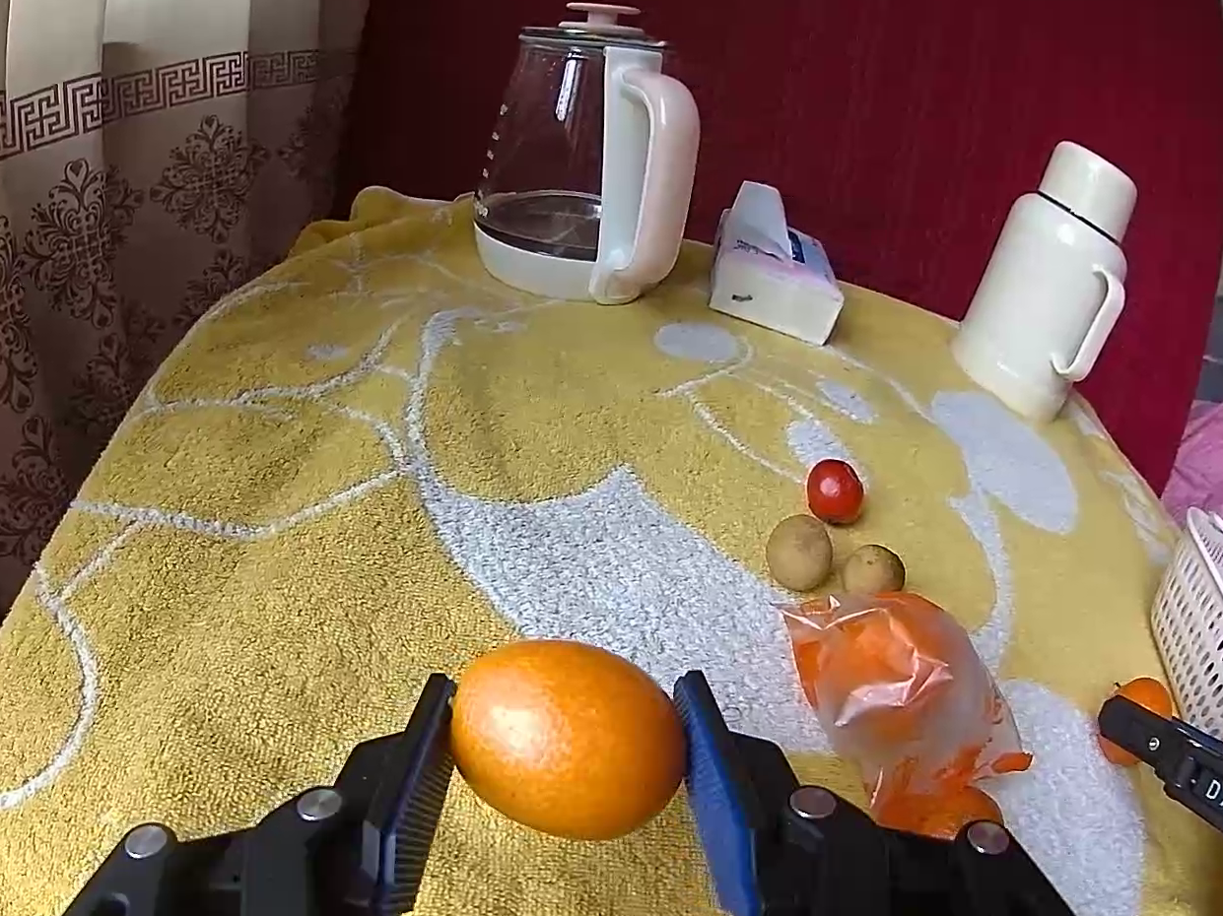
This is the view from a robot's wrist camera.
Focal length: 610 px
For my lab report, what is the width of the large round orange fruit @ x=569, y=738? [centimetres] 4.2
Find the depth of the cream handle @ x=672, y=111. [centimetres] 25.9
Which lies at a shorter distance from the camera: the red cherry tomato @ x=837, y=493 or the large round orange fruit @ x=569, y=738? large round orange fruit
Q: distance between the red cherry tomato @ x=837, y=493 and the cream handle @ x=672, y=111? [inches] 8.4
